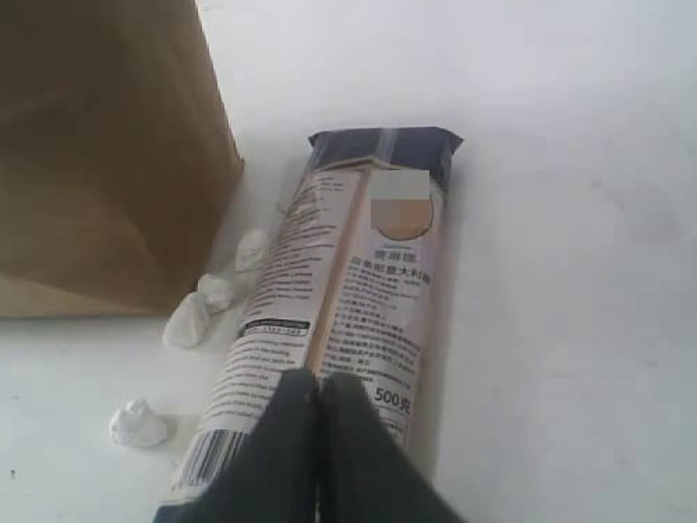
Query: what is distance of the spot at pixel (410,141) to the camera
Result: approximately 15.5 in
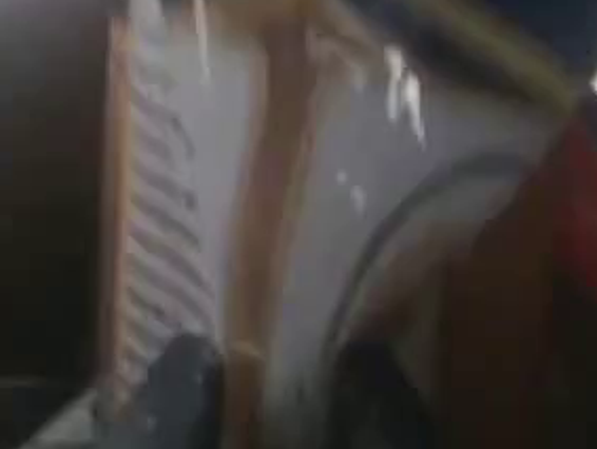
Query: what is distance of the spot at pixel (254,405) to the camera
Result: approximately 4.2 in
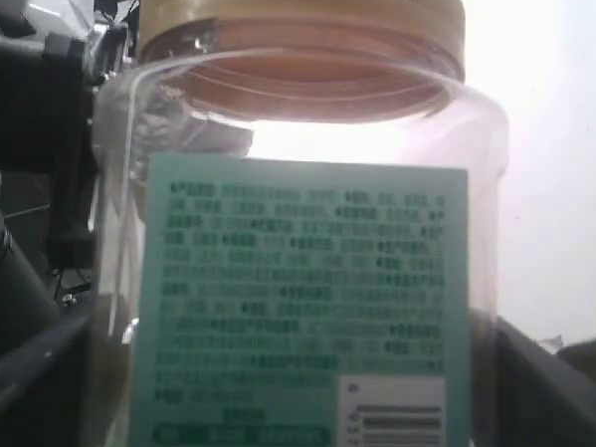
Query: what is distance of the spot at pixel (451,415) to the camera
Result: approximately 3.1 in
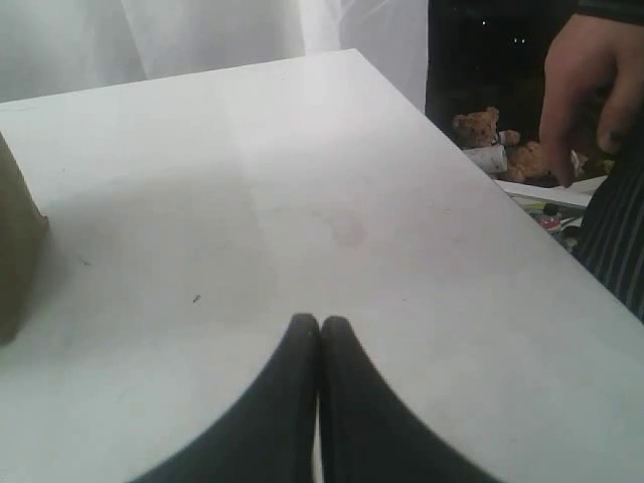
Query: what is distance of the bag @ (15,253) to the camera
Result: approximately 13.7 in
